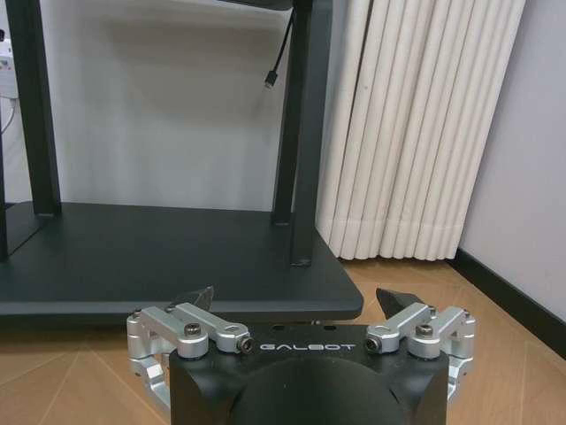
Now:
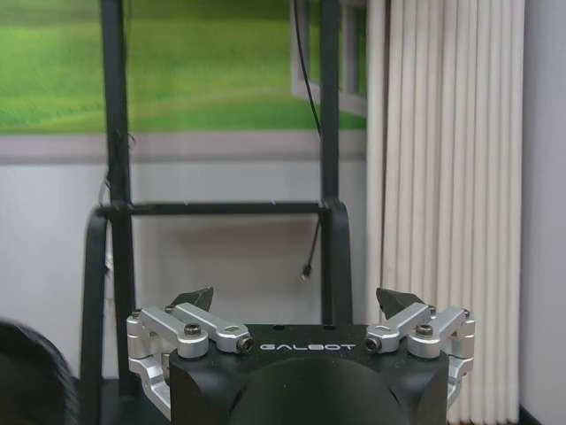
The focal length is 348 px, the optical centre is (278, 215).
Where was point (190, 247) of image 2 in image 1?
[124, 46]
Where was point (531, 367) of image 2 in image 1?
[480, 208]
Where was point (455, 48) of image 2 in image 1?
out of view
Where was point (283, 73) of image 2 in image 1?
out of view
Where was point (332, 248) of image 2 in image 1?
[310, 33]
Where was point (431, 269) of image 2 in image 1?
[408, 95]
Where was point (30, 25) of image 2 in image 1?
out of view
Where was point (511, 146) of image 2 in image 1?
out of view
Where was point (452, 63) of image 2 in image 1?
out of view
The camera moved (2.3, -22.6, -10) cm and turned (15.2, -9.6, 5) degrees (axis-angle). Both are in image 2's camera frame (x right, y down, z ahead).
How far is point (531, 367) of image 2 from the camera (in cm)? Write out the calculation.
Same point in image 1: (480, 208)
Lens distortion: small
Corrected for the turn = (480, 208) rotated by (-15.2, 9.6, -5) degrees = (577, 284)
Parallax in y = 284 - 367 = -83 px
Pixels from centre = 284 - 215 = 69 px
Depth = (focal length * move down - pixels from centre * move ahead) / parallax = (348 * (-22.6) - 69 * (-10)) / (-83) = (-7864.8 - (-690)) / (-83) = -7174.8 / (-83) = 86.4 cm
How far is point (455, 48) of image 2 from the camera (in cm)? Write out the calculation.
Same point in image 1: out of view, so can't triangulate
Depth ~ 80.9 cm
